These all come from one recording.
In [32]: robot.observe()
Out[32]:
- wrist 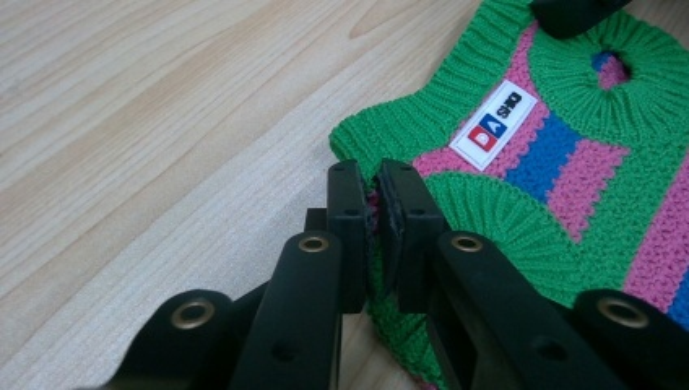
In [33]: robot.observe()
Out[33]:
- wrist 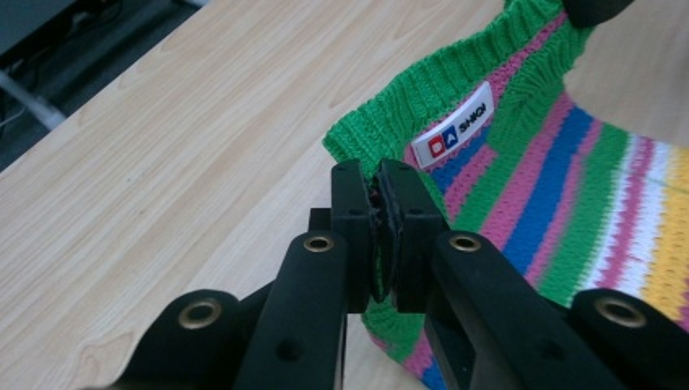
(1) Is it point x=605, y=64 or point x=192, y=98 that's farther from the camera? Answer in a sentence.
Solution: It would be point x=192, y=98.
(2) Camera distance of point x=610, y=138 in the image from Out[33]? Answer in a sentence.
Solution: The camera is 188 mm from point x=610, y=138 in the image from Out[33].
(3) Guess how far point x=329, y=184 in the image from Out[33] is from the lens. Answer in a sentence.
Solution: I'd say 206 mm.
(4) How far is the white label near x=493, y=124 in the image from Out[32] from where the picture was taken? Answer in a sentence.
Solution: I'd estimate 114 mm.
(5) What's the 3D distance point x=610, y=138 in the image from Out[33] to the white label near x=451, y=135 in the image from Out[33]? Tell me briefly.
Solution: Somewhere around 121 mm.
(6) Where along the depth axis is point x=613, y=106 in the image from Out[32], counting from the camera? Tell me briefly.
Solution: About 118 mm.
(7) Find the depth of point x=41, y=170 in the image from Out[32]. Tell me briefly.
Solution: Close to 121 mm.
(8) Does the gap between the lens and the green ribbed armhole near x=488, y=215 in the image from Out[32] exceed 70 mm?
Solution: Yes.
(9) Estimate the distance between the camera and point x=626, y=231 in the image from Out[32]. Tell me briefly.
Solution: Roughly 99 mm from the viewpoint.
